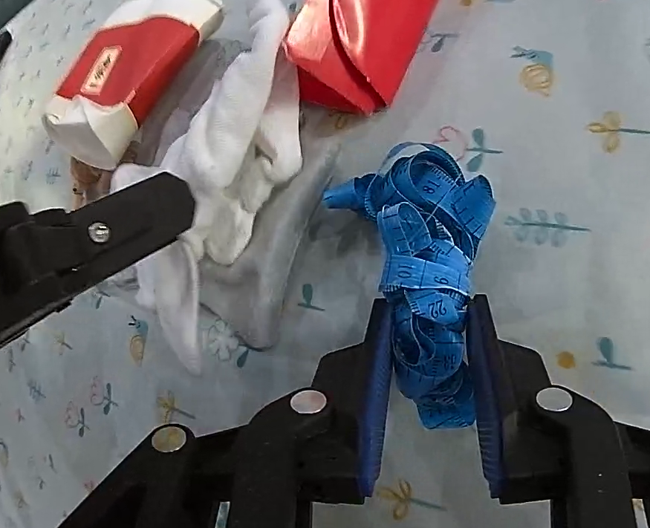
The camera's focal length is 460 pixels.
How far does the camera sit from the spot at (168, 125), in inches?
Around 8.0in
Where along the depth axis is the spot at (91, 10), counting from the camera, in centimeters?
Around 32.0cm
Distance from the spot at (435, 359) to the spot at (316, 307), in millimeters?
Around 55mm
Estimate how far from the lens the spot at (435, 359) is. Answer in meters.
Around 0.112m
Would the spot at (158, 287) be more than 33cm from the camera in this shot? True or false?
False
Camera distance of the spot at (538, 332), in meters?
Around 0.123m
